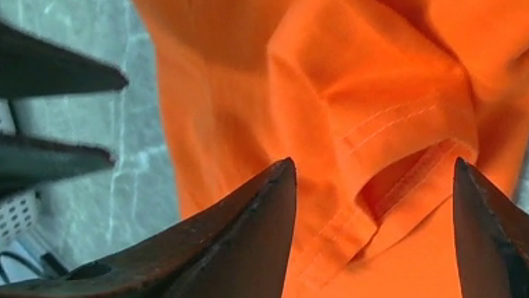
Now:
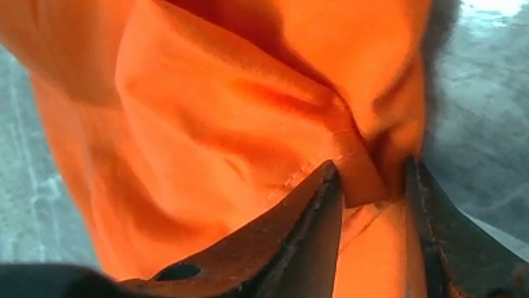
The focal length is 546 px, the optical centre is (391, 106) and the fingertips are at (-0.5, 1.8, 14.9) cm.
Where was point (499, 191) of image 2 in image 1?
out of view
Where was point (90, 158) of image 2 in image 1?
[212, 123]
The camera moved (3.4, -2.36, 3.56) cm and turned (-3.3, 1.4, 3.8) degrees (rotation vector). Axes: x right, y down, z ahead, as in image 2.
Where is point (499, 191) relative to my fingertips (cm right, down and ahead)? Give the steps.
Match in image 1: out of view, so can't triangulate
Estimated depth ≈ 13.7 cm
Right of the camera = (x - centre x) * depth / focal length = (499 - 391) * 13.7 / 546 = 2.7 cm
Down from the camera = (y - centre y) * depth / focal length = (191 - 106) * 13.7 / 546 = 2.1 cm
Offset = (right, down, depth) - fingertips = (2.7, 2.1, 13.7) - (-0.5, 1.8, 14.9) = (3.2, 0.3, -1.2) cm
Is that point where the fingertips would close? maybe
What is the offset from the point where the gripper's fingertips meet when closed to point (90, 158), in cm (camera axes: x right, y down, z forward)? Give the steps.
Match in image 1: (212, 123)
Lens distortion: small
Without the rotation = (212, 123) rotated by (3.3, -1.4, -3.8) degrees = (198, 104)
Shift in x = 198 - 90 = 108 px
Pixels from centre = 198 - 391 = -193 px
Depth = (focal length * move right - pixels from centre * move ahead) / shift = (546 * 3.4 - (-193) * 3.56) / 108 = (1856.4 - (-687.08)) / 108 = 2543.48 / 108 = 23.6 cm
Right of the camera ≈ -13.2 cm
Down from the camera ≈ 2.3 cm
Offset = (right, down, depth) - fingertips = (-13.2, 2.3, 23.6) - (-0.5, 1.8, 14.9) = (-12.7, 0.5, 8.7) cm
Is that point where the fingertips would close? no
